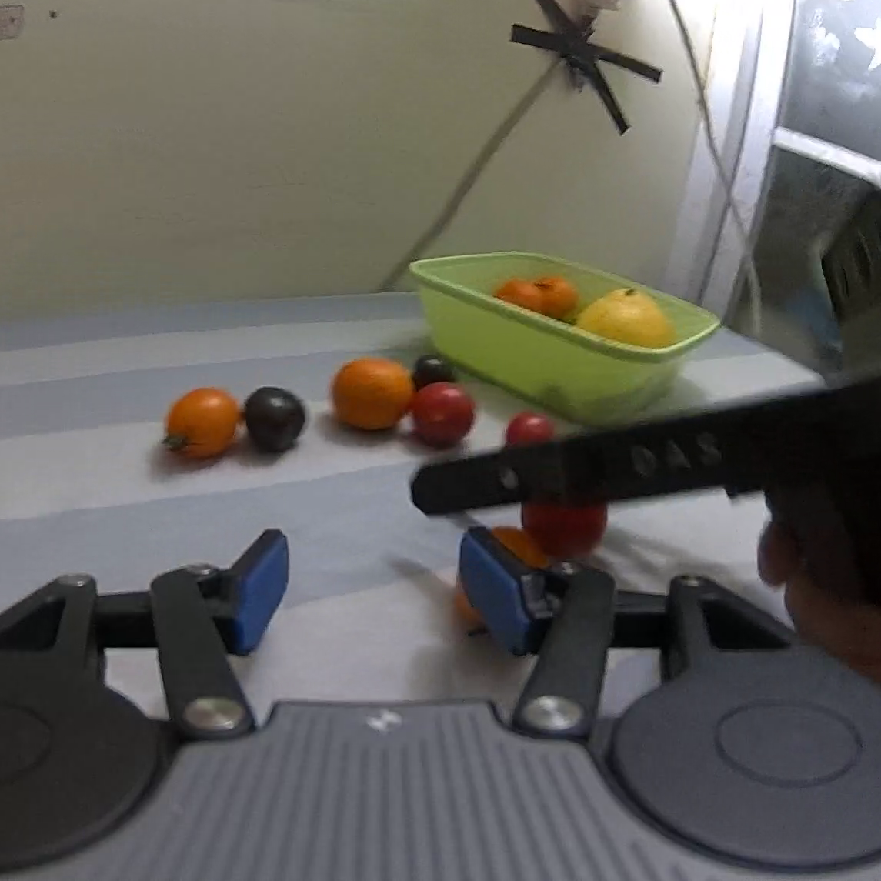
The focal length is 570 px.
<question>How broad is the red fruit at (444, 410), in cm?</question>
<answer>About 2.8cm across.</answer>
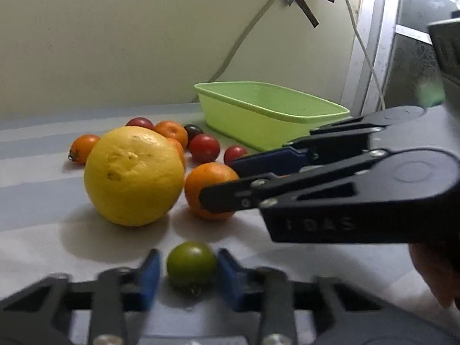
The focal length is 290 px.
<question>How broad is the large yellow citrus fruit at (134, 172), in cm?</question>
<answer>About 6.1cm across.</answer>
